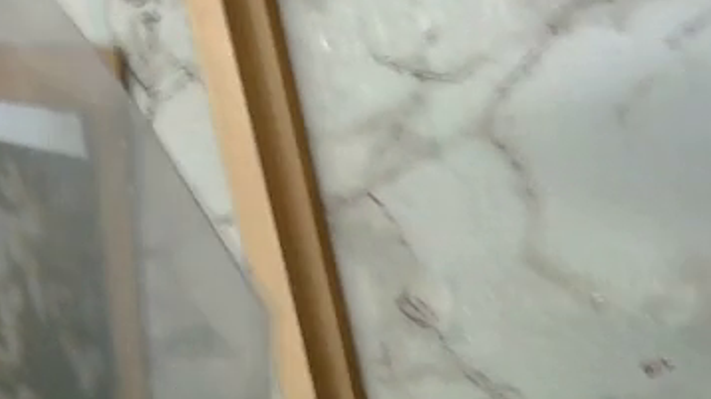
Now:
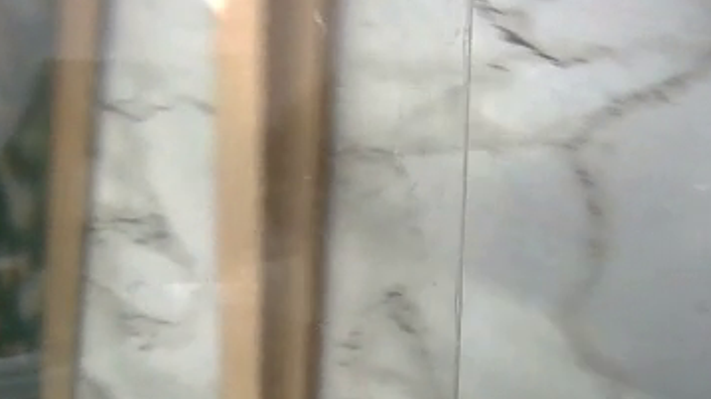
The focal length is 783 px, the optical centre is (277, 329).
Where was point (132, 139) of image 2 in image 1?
[171, 272]
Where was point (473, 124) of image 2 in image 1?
[414, 143]
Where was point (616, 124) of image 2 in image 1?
[507, 100]
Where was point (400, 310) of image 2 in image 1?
[411, 309]
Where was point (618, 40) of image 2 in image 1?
[486, 47]
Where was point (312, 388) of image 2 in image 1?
out of view
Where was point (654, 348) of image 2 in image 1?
[599, 246]
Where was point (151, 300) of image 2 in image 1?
out of view
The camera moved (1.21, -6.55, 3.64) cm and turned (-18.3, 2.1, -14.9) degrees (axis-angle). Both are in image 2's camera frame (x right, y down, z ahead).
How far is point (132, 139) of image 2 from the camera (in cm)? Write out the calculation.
Match in image 1: (171, 272)
Lens distortion: small
Corrected for the turn = (171, 272) rotated by (18.3, -2.1, 14.9) degrees = (186, -26)
Disparity in y = -26 - 139 = -165 px
Pixels from centre = -26 - 329 = -355 px
Depth = (focal length * move down - pixels from centre * move ahead) / disparity = (783 * (-6.55) - (-355) * 3.64) / (-165) = (-5128.65 - (-1292.2)) / (-165) = -3836.45 / (-165) = 23.3 cm
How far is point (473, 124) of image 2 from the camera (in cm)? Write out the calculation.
Match in image 1: (414, 143)
Lens distortion: small
Corrected for the turn = (414, 143) rotated by (18.3, -2.1, 14.9) degrees = (484, -102)
Disparity in y = -102 - 124 = -226 px
Pixels from centre = -102 - 329 = -431 px
Depth = (focal length * move down - pixels from centre * move ahead) / disparity = (783 * (-6.55) - (-431) * 3.64) / (-226) = (-5128.65 - (-1568.84)) / (-226) = -3559.81 / (-226) = 15.8 cm
